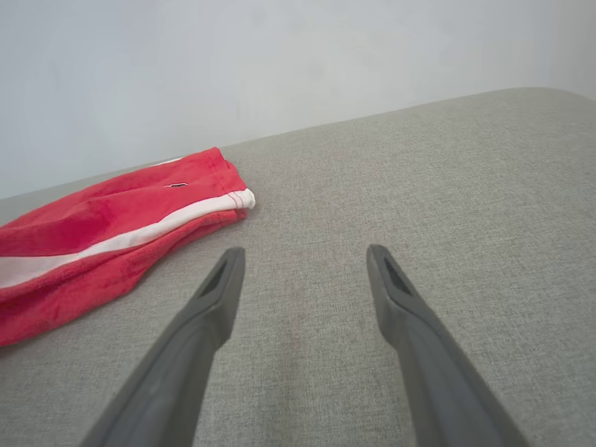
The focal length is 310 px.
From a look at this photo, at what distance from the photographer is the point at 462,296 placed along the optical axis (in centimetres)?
15.7

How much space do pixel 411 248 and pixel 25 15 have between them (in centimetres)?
68.1

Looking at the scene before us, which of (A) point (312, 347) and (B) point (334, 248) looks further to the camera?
(B) point (334, 248)

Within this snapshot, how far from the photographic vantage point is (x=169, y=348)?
0.224 feet

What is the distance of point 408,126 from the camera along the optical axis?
0.34 metres

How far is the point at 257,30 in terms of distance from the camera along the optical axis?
50.2 centimetres

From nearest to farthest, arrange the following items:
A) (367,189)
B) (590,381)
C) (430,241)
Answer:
1. (590,381)
2. (430,241)
3. (367,189)

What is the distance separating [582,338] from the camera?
0.416 ft

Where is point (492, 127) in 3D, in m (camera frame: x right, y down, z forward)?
(0.197, -0.098, 0.298)

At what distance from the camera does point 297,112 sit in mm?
569

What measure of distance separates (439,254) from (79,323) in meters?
0.24

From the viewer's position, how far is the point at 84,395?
0.544 feet

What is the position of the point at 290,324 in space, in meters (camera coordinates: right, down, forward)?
(-0.004, 0.057, 0.169)

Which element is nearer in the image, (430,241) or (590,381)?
(590,381)

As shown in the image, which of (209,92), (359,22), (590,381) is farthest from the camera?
(209,92)

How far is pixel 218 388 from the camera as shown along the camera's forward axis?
0.15 metres

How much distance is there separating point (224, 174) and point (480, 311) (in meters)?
0.24

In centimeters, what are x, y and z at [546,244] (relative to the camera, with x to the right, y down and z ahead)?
(15.0, 1.2, 17.0)

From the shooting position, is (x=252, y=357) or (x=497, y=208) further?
(x=497, y=208)

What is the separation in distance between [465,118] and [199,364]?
1.186 ft

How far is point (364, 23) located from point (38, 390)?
585mm

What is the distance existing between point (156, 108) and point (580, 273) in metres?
0.63

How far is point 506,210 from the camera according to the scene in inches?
7.85
